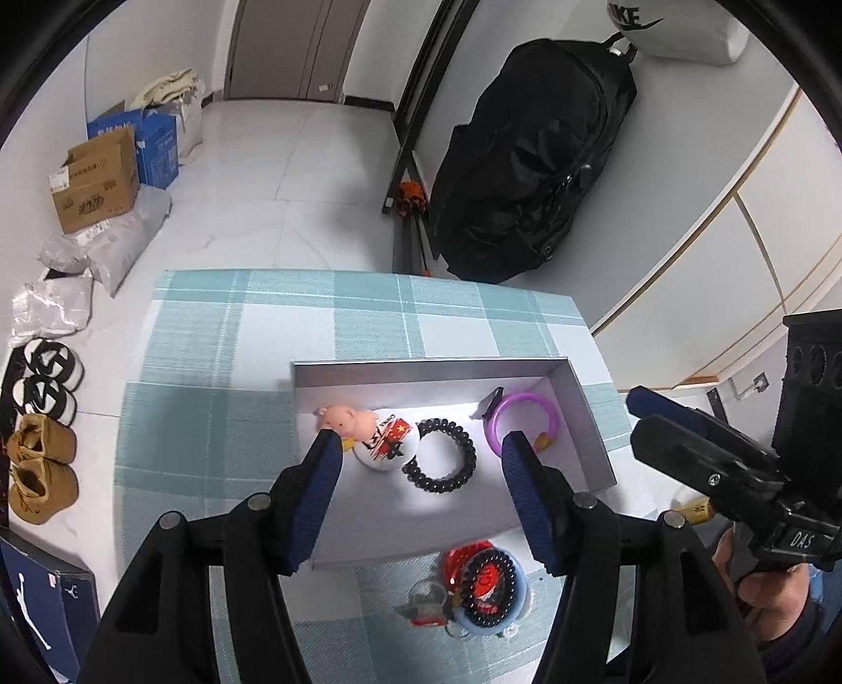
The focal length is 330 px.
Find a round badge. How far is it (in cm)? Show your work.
Pixel: (393, 445)
Edges: (373, 468), (404, 417)
Apparent span = √((404 - 373)² + (468 - 417)²) = 60 px
Real span ≈ 3.8 cm
Depth = focal length × real span / apparent span = 330 × 3.8 / 60 = 20.9 cm
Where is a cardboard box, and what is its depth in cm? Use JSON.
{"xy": [378, 519], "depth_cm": 17.5}
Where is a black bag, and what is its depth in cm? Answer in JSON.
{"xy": [515, 174], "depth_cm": 36.6}
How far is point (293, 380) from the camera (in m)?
0.145
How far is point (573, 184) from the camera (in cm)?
35.4
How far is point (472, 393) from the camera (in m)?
0.225
